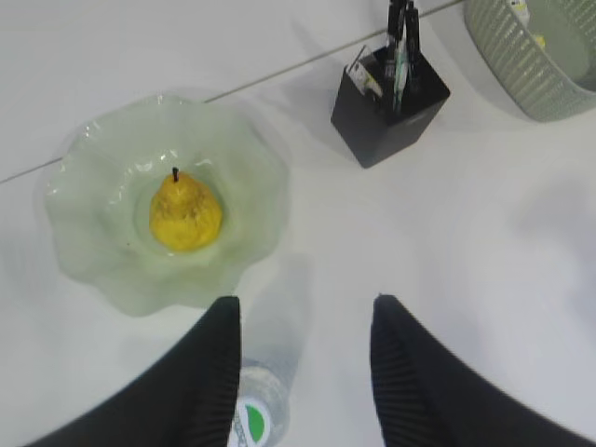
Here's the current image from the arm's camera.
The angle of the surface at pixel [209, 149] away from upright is 43 degrees.
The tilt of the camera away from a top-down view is 15 degrees.
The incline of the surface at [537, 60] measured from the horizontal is 86 degrees.
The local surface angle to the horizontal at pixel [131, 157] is 43 degrees.
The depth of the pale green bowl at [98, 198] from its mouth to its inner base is 2 inches.
